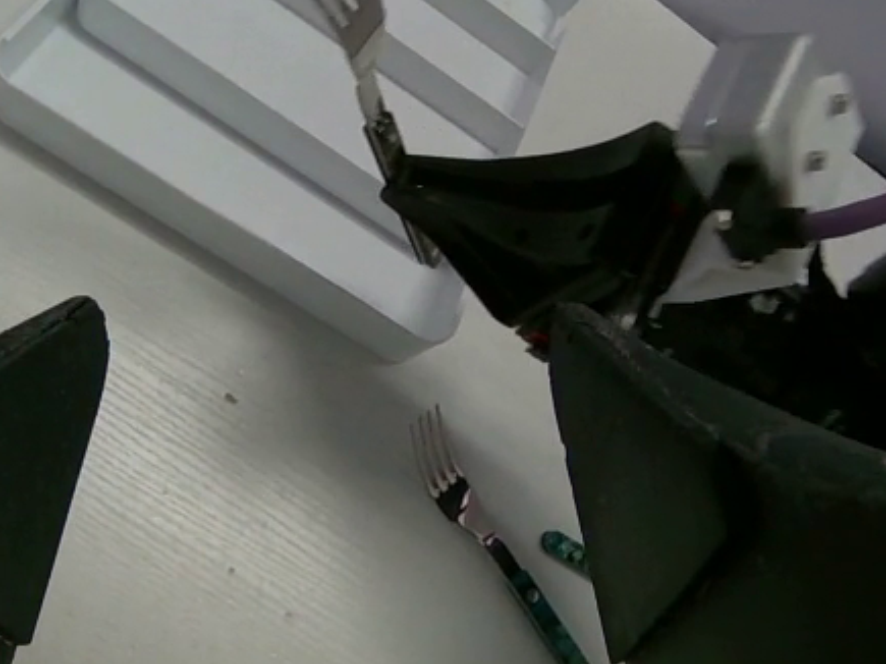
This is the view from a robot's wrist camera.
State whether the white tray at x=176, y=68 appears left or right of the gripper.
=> left
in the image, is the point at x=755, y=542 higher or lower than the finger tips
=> lower
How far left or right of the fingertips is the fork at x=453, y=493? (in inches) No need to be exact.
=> right: 2 inches
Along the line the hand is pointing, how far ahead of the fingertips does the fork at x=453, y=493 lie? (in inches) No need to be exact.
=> 3 inches
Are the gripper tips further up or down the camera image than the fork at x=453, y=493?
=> up
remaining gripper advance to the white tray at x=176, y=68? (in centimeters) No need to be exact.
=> 26 centimeters
